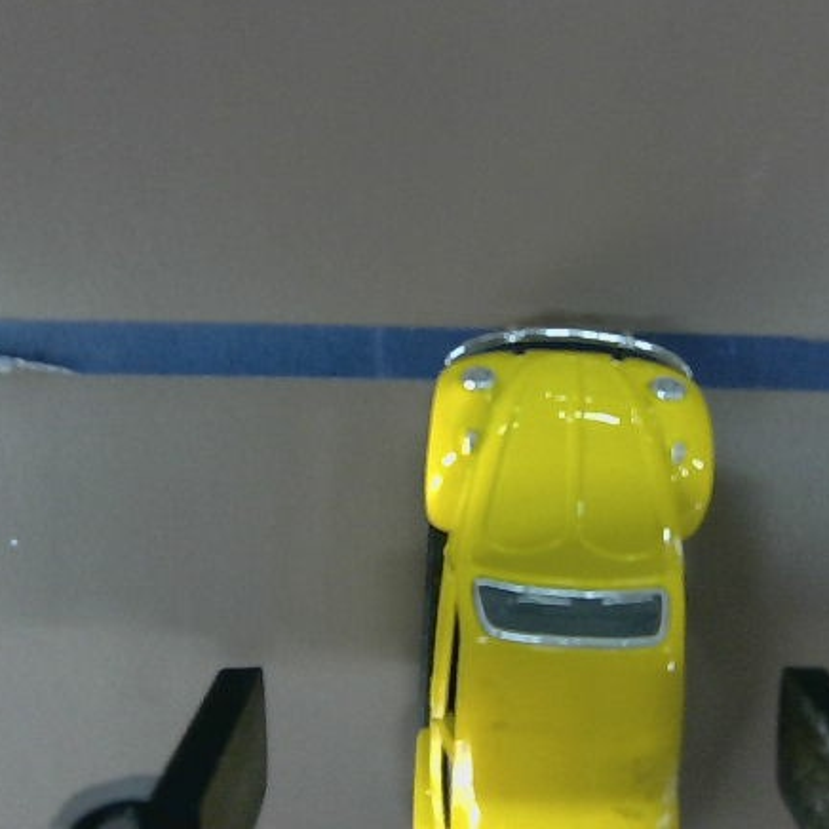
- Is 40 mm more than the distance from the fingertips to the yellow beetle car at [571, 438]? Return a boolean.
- False
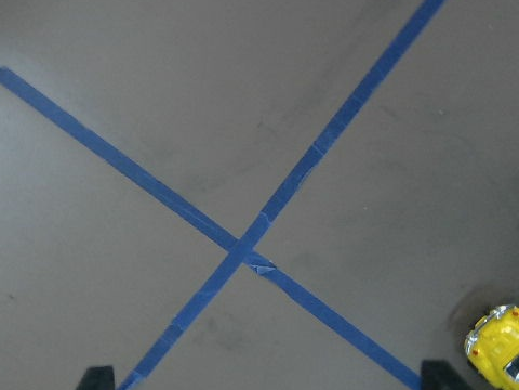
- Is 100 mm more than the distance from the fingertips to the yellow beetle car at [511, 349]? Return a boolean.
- False
